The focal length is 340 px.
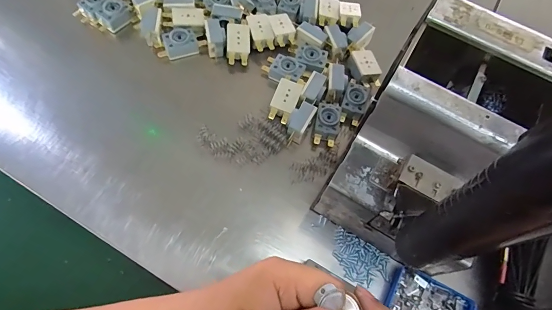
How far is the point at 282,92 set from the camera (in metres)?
0.373

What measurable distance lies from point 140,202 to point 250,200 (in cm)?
10.8

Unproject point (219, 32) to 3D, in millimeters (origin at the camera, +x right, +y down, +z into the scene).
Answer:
(-66, -144, 399)

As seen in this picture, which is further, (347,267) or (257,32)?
(257,32)

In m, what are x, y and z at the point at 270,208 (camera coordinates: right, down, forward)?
(-0.005, 0.054, 0.340)

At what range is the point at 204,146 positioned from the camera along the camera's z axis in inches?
14.06

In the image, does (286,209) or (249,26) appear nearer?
(286,209)

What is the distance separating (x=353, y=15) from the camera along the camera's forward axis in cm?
42.7

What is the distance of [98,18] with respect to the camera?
1.358 feet

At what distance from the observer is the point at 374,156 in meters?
0.282

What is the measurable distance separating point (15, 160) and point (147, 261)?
0.564 ft

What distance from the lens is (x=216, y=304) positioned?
0.695 ft

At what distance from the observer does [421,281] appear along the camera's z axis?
1.025 feet

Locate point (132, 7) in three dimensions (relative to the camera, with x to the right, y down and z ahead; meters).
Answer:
(-0.178, -0.183, 0.420)

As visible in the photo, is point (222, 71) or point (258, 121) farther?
point (222, 71)

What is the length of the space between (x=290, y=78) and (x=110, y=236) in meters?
0.248

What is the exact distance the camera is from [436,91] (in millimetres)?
234

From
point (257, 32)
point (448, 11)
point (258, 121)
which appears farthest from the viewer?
point (257, 32)

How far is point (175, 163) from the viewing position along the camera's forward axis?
13.97 inches

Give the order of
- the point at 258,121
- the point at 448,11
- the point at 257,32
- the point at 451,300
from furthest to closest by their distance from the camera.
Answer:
the point at 257,32
the point at 258,121
the point at 451,300
the point at 448,11

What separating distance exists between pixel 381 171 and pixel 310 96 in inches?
5.28

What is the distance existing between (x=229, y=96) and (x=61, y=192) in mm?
208

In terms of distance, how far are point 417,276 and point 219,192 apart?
0.203 meters
